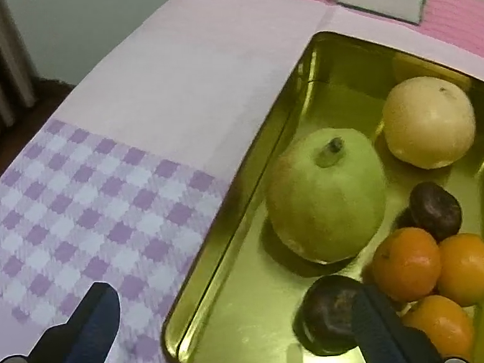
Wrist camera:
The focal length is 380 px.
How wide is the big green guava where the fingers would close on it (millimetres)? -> 60
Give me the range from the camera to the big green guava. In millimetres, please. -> 163
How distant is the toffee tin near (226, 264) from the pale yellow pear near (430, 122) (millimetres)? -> 150
